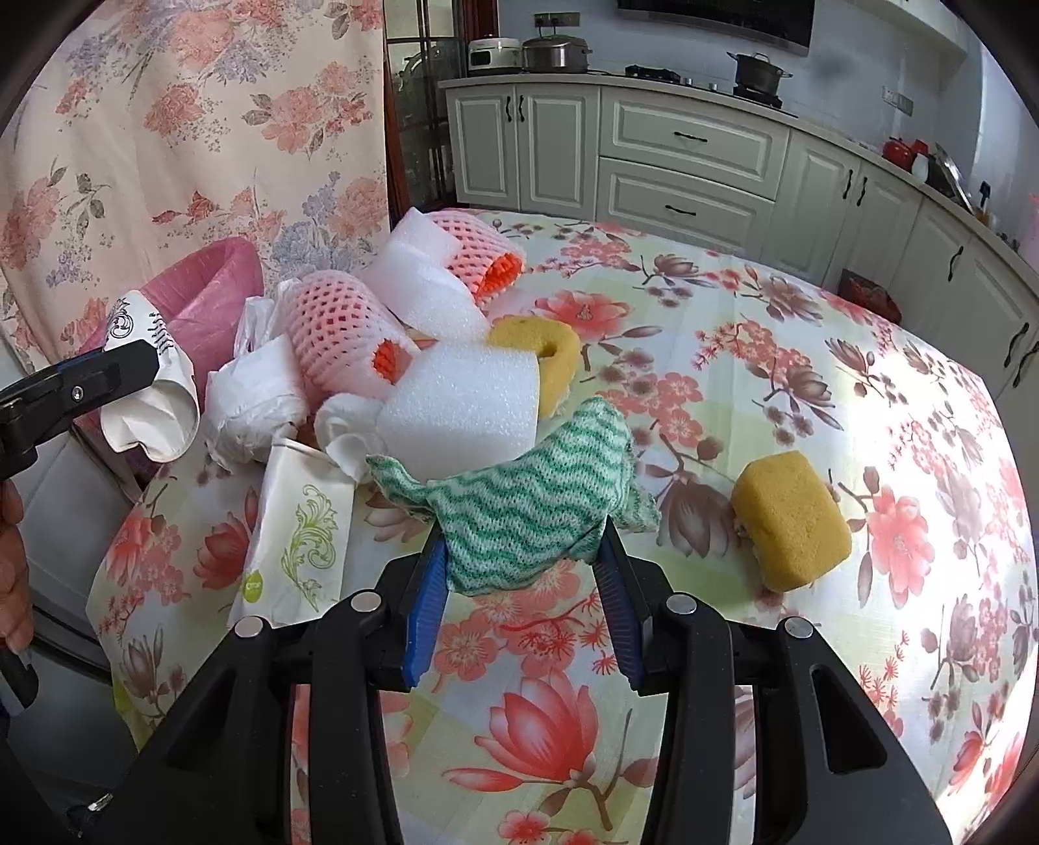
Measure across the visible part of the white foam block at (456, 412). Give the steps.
Physical span ≈ 6.2 cm
Endpoints: (383, 409), (536, 417)
Span in pixels = √((536 - 383)² + (417 - 409)²) = 153 px
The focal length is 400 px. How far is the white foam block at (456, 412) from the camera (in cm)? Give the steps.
Distance = focal length · physical span / span in pixels = 400 · 6.2 / 153 = 16.2 cm
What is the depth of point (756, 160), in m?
1.032
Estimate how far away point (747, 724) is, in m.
0.124
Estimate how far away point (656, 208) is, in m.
1.402
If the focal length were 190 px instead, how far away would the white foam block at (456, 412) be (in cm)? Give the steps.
Distance = focal length · physical span / span in pixels = 190 · 6.2 / 153 = 7.7 cm
